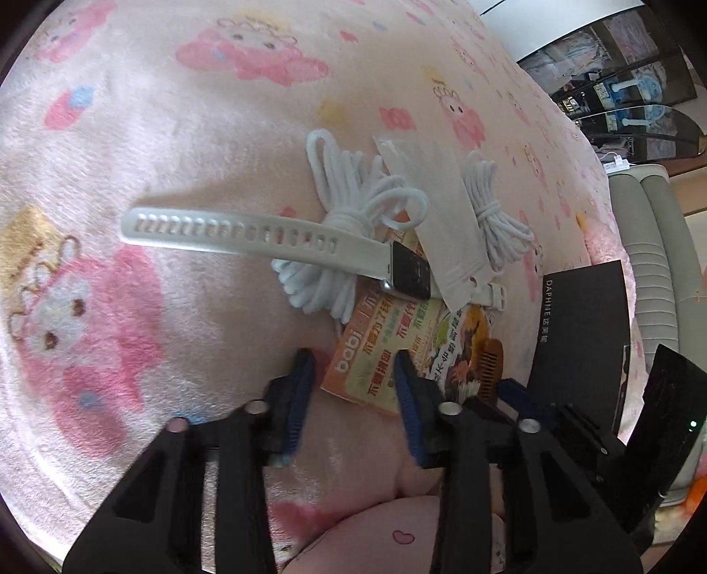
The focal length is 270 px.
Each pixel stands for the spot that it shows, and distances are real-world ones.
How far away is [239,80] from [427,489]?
0.27m

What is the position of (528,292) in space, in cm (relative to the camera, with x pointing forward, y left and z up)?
(22.3, -17.1, -0.4)

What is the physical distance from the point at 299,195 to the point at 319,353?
69 mm

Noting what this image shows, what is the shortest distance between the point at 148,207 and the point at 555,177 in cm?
60.3

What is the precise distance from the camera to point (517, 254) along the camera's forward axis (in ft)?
0.58

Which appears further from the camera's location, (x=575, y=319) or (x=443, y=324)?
(x=575, y=319)

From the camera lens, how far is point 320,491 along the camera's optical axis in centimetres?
10.1

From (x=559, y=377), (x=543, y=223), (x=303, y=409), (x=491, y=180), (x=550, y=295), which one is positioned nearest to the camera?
(x=303, y=409)

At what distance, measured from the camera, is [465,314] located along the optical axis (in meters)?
0.17

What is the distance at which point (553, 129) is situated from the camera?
0.56 metres

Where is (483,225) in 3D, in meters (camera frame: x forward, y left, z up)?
(0.185, -0.100, 0.047)

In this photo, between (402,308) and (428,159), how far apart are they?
0.10 metres

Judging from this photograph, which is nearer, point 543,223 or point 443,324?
point 443,324

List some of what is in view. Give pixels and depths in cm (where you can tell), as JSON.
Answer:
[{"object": "orange card", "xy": [380, 353], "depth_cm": 12.8}, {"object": "grey sofa", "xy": [654, 247]}, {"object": "white pouch", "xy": [438, 212], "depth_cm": 15.9}, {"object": "white-strapped smartwatch", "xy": [309, 252], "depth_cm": 9.9}, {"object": "blanket", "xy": [133, 133]}, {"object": "printed leaflet", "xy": [460, 340], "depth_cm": 16.0}]

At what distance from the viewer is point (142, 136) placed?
0.08 m

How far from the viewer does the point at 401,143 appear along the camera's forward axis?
15.2 centimetres

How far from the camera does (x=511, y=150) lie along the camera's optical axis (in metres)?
0.27

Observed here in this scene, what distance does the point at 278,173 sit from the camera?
0.11 m
